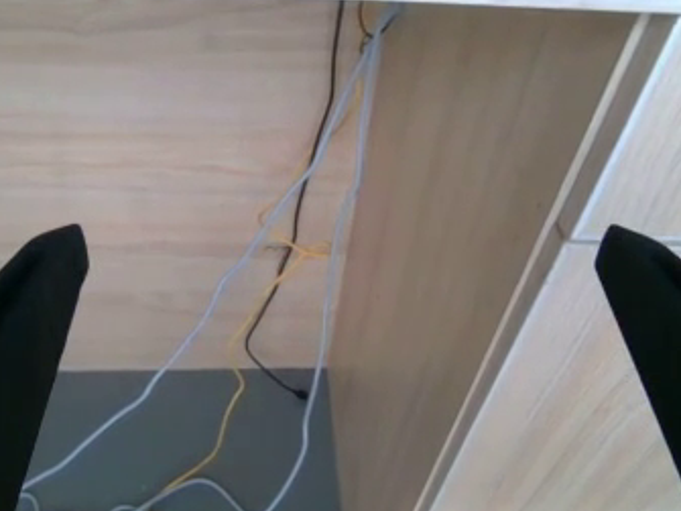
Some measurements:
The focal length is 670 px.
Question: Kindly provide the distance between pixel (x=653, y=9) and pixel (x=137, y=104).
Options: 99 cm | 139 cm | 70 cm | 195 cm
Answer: 70 cm

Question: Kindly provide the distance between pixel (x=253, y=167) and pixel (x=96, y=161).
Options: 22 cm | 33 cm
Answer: 22 cm

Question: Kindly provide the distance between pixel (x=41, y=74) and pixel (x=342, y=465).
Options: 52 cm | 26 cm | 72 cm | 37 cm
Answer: 72 cm

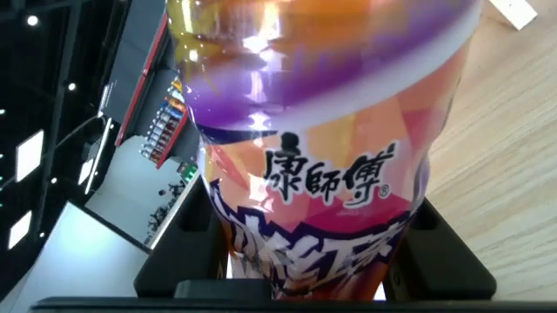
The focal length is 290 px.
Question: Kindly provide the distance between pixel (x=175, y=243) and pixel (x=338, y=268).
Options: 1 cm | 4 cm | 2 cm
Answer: 4 cm

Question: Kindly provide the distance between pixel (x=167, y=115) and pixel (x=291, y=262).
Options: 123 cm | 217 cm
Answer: 217 cm

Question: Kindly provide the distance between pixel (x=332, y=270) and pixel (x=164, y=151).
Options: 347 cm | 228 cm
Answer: 228 cm

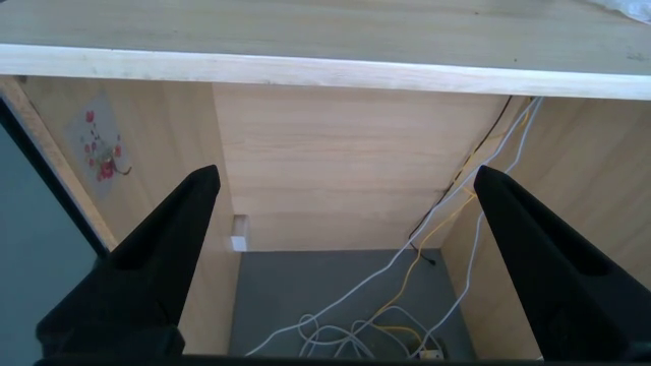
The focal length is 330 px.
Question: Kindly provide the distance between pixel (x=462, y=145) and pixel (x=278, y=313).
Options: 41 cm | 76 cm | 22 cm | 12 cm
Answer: 76 cm

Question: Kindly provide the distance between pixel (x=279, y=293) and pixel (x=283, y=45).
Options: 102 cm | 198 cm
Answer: 102 cm

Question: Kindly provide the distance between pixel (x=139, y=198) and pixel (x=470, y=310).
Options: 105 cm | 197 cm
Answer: 105 cm

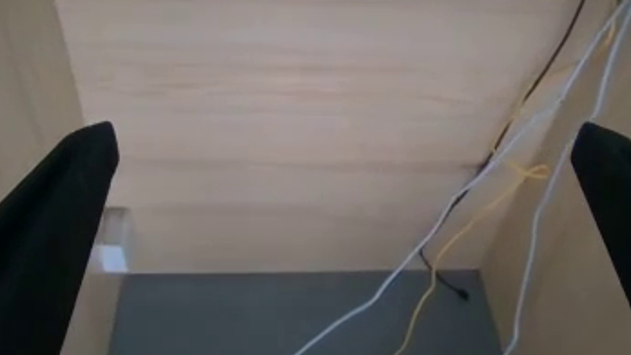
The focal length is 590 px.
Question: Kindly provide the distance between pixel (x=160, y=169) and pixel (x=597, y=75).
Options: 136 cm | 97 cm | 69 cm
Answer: 69 cm

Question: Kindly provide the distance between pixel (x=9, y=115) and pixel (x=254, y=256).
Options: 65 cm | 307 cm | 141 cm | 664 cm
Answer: 65 cm

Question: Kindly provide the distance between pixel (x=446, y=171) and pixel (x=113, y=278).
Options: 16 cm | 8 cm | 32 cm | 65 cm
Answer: 65 cm

